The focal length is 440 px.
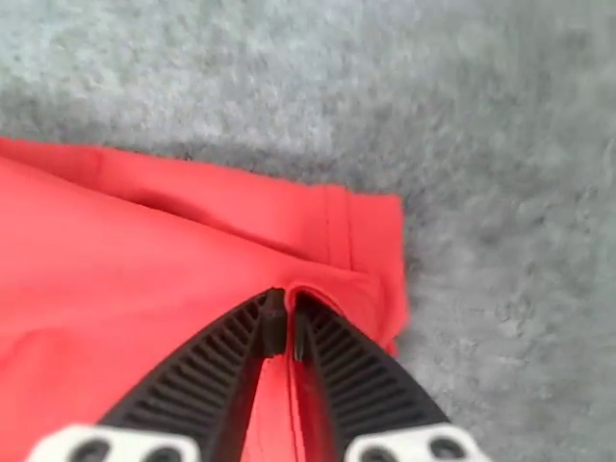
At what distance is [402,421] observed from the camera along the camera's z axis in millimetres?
81

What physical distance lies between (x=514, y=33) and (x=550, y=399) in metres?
0.14

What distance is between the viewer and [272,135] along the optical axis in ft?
0.54

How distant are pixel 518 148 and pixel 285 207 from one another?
88mm

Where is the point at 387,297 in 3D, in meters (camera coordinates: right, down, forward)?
(0.029, 0.025, 0.155)

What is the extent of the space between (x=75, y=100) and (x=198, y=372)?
0.12 metres

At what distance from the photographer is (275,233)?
149 mm

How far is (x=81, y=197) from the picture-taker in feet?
0.47

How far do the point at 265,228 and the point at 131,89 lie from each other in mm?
74

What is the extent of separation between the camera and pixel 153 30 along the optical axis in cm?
15.8

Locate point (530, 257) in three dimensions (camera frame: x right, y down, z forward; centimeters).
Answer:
(8.6, 1.1, 16.7)

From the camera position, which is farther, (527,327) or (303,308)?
(527,327)

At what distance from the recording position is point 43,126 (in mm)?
169

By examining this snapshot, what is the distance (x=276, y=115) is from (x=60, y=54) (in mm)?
83

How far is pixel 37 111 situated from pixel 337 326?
14.1 cm

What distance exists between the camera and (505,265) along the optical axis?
0.551 ft

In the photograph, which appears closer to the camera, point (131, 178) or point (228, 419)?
point (228, 419)

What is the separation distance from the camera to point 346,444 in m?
0.08

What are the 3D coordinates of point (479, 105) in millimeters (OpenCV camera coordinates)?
(63, -44, 157)

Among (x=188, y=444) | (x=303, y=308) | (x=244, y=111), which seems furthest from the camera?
(x=244, y=111)

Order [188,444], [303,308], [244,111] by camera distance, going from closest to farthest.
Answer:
[188,444] → [303,308] → [244,111]

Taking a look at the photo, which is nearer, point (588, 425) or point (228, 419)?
point (228, 419)

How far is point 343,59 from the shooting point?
156 mm
